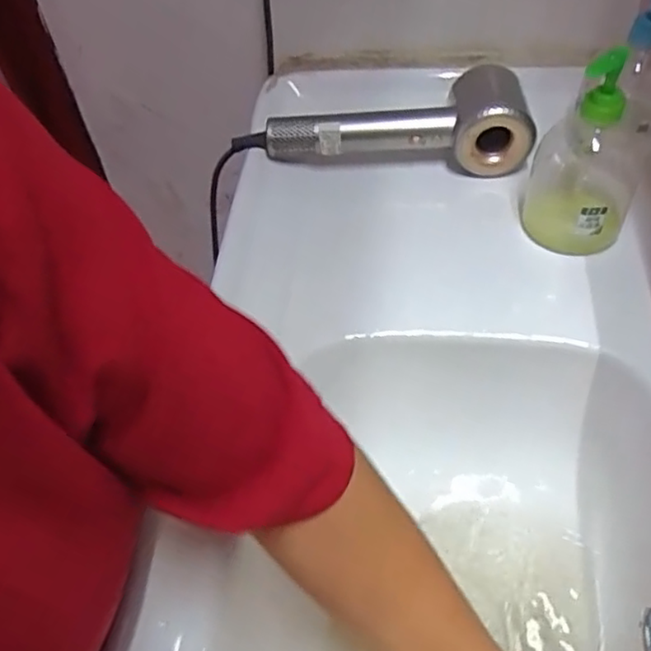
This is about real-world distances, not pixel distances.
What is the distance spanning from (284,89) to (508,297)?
13.17 inches

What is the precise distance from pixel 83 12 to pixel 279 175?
1.112 ft

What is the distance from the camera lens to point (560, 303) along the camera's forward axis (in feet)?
2.041

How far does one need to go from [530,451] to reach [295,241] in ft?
1.106

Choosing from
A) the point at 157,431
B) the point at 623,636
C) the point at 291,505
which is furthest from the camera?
the point at 623,636

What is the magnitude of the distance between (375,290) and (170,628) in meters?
0.418

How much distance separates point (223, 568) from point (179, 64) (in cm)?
60.3

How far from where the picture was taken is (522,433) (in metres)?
0.552

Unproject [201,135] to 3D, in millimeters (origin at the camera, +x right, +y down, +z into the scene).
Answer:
(-156, -238, 829)

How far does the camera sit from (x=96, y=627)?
278mm

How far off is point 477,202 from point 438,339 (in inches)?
7.34

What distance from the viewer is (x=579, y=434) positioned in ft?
1.772

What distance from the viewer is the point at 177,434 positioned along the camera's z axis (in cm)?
28.7

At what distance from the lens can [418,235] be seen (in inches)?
27.39

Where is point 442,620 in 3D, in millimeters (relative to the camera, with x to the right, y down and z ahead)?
(61, 155, 346)

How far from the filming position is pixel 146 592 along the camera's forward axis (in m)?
0.393

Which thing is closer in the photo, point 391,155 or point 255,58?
point 391,155

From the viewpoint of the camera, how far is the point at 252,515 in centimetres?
31.9

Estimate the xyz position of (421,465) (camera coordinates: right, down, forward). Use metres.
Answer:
(0.082, 0.119, 0.565)

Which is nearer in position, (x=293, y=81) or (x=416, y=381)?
(x=416, y=381)

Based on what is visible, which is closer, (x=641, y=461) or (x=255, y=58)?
(x=641, y=461)

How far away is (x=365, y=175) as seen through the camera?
2.254ft

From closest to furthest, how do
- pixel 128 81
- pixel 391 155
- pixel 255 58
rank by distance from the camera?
1. pixel 391 155
2. pixel 255 58
3. pixel 128 81
